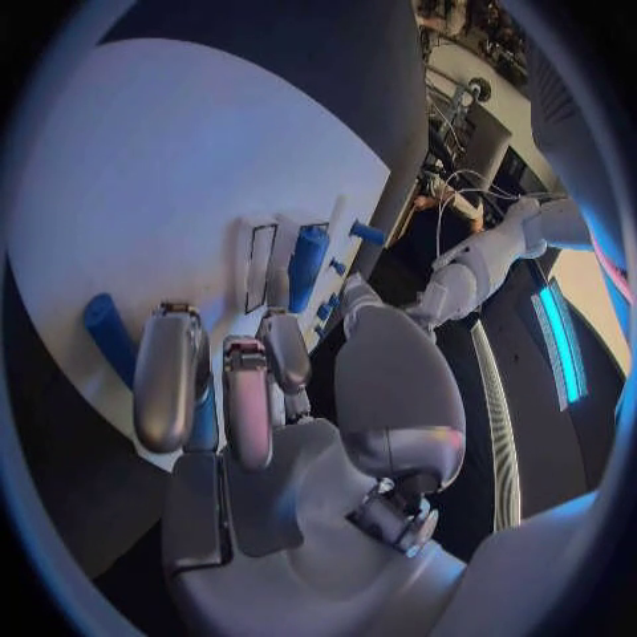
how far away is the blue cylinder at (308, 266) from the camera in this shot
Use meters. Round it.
0.13

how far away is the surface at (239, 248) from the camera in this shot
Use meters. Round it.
0.10

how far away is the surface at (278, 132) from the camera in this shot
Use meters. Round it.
0.07

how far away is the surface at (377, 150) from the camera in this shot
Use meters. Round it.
0.17

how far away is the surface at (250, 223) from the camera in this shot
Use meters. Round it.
0.09

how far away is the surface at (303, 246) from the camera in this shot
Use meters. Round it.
0.12

